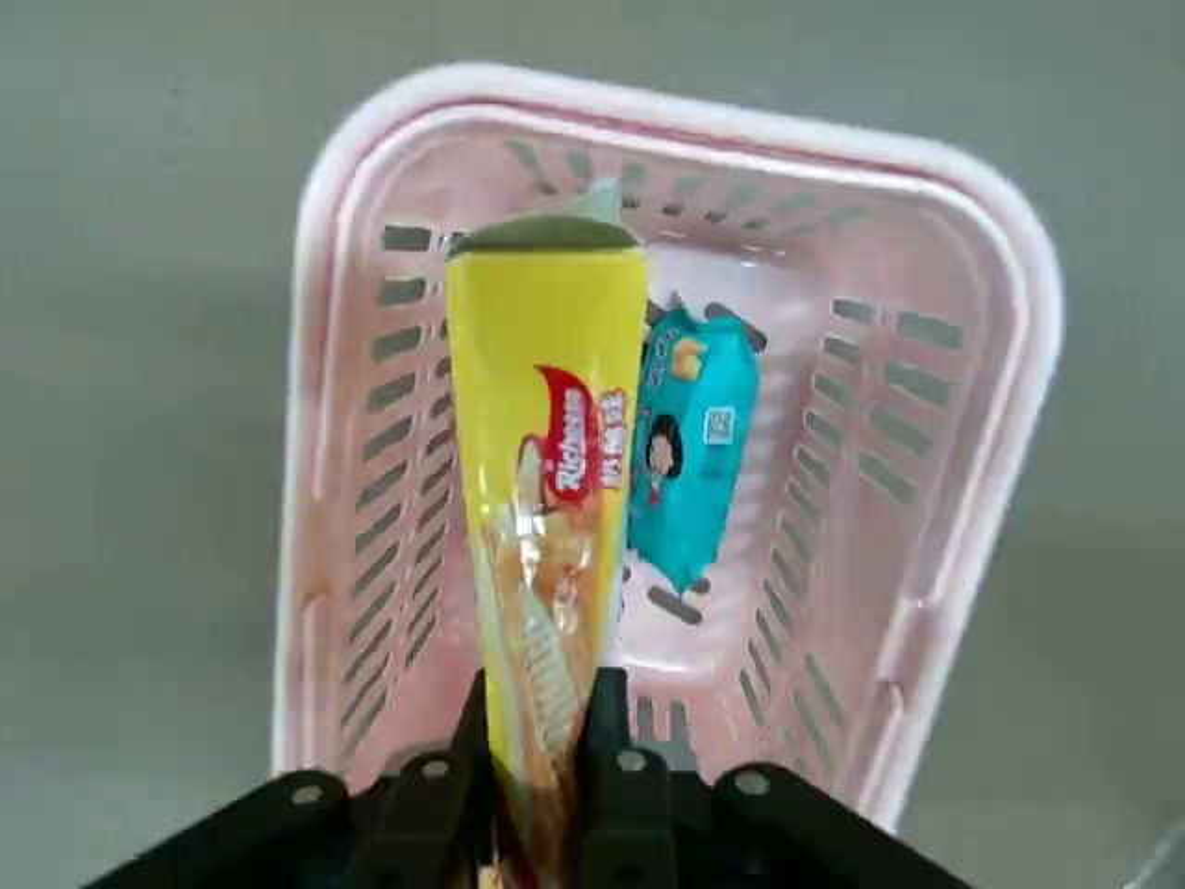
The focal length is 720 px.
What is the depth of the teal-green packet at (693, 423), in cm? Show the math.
True size ≈ 12.8 cm
Edge pixels: (671, 583), (710, 304)
Size in pixels = √((710 − 671)² + (583 − 304)²) = 282 px
Distance from the camera = focal length × true size / size in pixels = 720 × 12.8 / 282 = 32.7 cm
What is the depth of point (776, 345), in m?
0.334
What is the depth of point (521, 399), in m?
0.115
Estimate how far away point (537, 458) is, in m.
0.115
